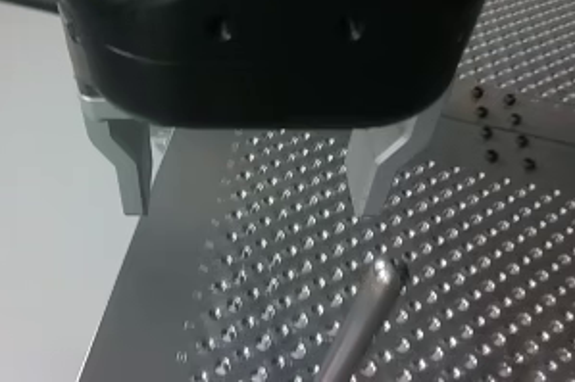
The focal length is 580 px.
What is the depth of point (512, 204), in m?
0.44
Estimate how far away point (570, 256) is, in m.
0.41
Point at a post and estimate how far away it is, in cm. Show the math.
Pixel: (362, 315)
Opposite edges: (348, 315), (377, 329)
Size in pixels = √((377 - 348)² + (329 - 315)²) = 32 px
Physical size ≈ 1.0 cm
Distance = focal length × physical size / size in pixels = 580 × 1.0 / 32 = 18.1 cm
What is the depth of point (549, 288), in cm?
38.9
